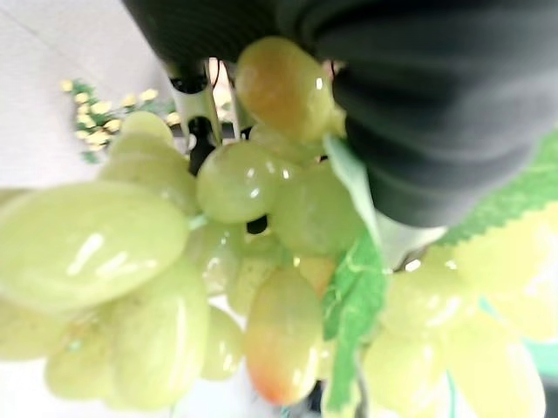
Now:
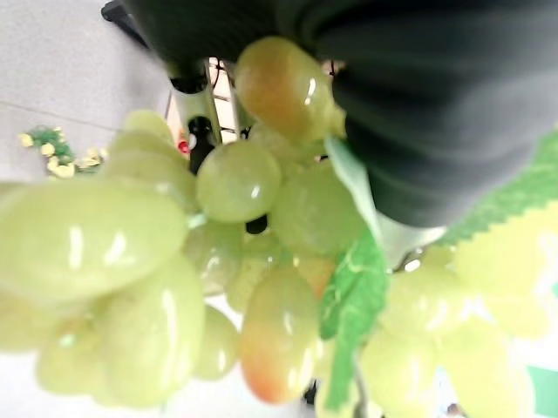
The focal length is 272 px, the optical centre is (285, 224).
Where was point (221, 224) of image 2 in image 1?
moved
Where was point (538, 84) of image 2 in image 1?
on the gripper
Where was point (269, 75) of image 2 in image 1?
moved
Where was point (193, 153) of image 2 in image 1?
on the gripper
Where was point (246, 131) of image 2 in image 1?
on the gripper
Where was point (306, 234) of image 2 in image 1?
moved
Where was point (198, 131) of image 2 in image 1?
on the gripper
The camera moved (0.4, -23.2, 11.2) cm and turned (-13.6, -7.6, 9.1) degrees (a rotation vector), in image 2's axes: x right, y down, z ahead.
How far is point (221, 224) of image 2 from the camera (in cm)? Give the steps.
Match in image 1: it moved, so can't triangulate
Depth by eye ≈ 10.3 cm
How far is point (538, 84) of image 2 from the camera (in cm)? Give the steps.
Match in image 1: it moves with the camera, so can't triangulate
Depth by eye ≈ 5.1 cm
